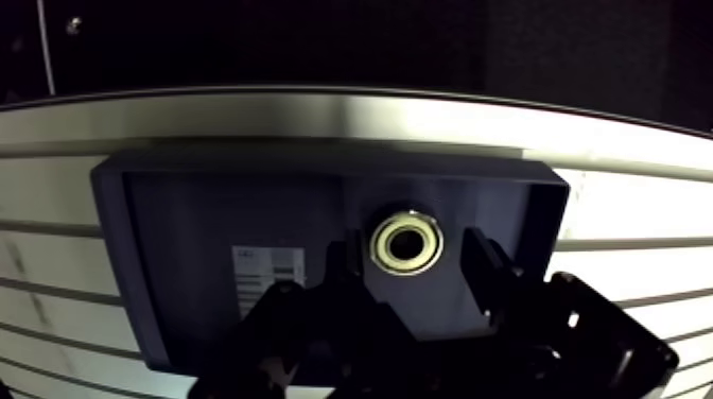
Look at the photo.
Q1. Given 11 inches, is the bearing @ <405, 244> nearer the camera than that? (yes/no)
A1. Yes

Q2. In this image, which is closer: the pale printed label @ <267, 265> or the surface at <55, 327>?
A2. pale printed label @ <267, 265>

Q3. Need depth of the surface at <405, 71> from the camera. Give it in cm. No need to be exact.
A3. 17

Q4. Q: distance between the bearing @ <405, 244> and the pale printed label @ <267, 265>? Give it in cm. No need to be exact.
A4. 7

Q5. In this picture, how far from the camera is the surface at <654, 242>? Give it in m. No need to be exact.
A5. 0.21

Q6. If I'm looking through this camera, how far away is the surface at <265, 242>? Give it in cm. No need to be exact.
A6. 20

